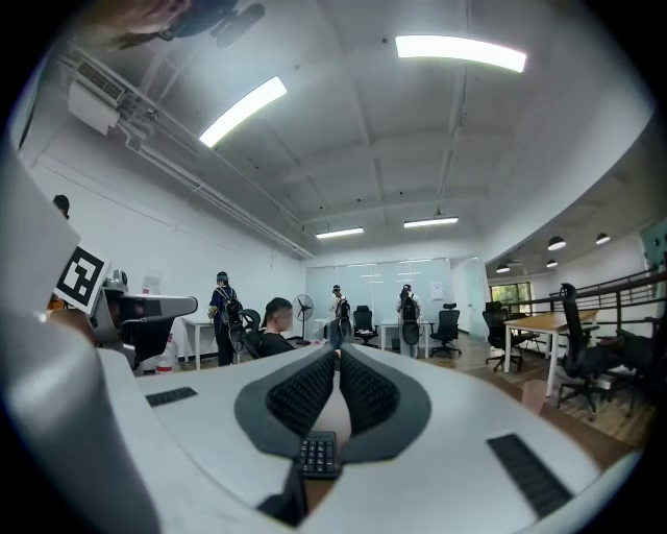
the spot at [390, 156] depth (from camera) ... 2.58 m.
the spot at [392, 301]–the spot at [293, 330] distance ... 3.05 m.
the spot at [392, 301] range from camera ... 4.11 m.
